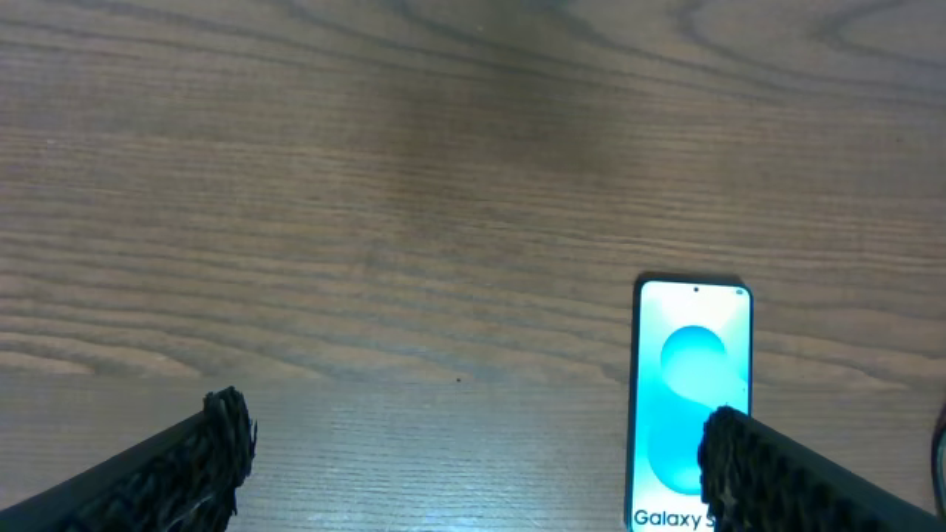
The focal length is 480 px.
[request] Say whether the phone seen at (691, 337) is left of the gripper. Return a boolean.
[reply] false
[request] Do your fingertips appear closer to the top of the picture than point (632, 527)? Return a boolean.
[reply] true
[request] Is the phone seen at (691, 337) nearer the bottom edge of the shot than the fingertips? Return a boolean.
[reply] false
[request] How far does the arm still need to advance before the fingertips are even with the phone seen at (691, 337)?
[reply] 17.8 cm
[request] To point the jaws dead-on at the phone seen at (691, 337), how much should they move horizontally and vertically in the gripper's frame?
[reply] right: 13.4 cm / down: 9.9 cm
